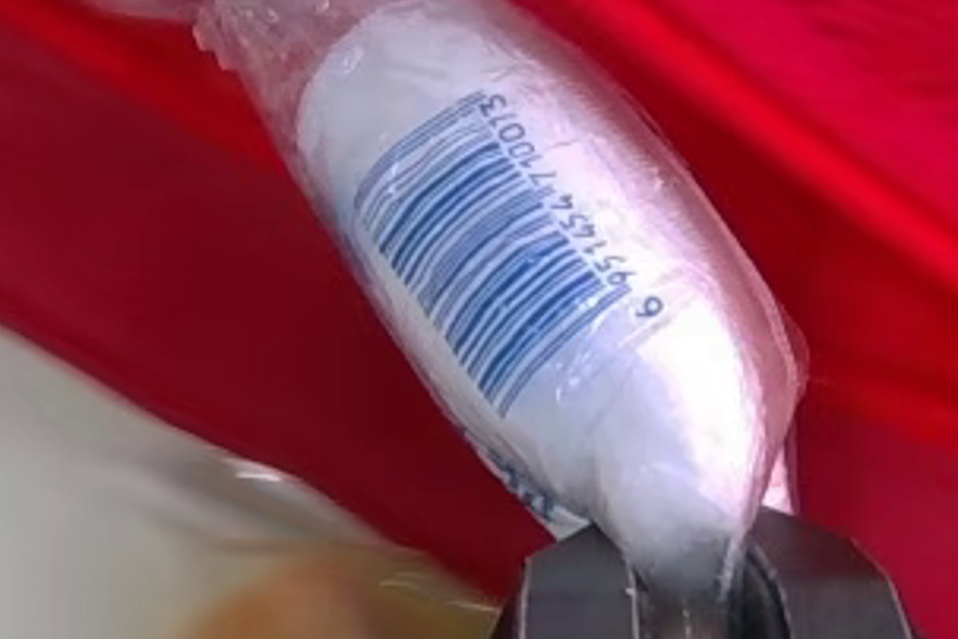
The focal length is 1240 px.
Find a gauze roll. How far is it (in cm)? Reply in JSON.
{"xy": [577, 305], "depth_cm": 9.4}
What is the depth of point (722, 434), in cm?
8.9
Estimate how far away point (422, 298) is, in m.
0.103
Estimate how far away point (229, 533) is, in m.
0.129
